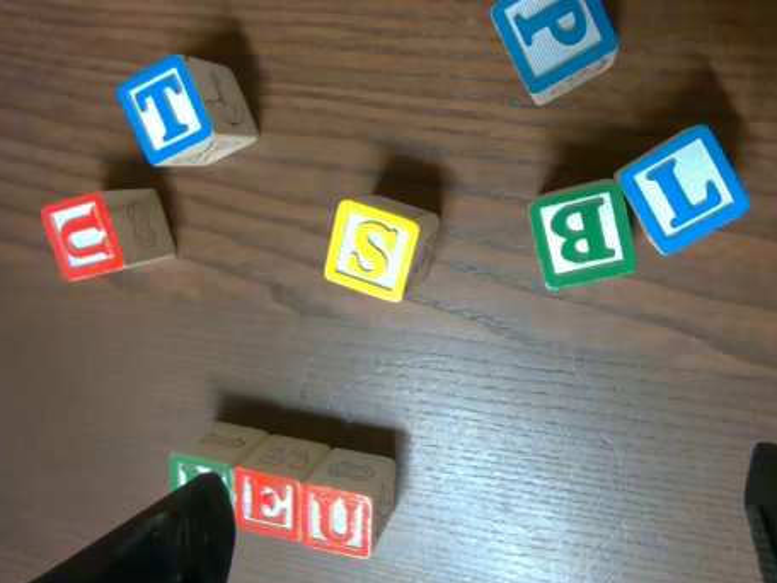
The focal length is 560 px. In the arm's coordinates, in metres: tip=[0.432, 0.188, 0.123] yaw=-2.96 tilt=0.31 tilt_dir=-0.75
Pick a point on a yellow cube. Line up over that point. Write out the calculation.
Yellow cube: at (384, 230)
Where the gripper would land: (534, 334)
Gap right in the image ≈ -0.049 m
Gap up in the image ≈ 0.042 m
Image right, in the arm's axes = (cos(yaw), sin(yaw)) = (cos(-2.96), sin(-2.96)) = (-0.984, -0.181)
Image up, in the arm's axes = (-sin(yaw), cos(yaw)) = (0.181, -0.984)
Move = gap right * image right + gap up * image up = -0.049 * (-0.984, -0.181) + 0.042 * (0.181, -0.984) = (0.056, -0.032) m
New position = tip + move = (0.432, 0.188) + (0.056, -0.032) = (0.488, 0.156) m
Distance to move = sqrt(0.056^2 + (-0.032)^2) = 0.064 m
Lined up already (within 0.02 m)? 0.064 >= 0.02, so no
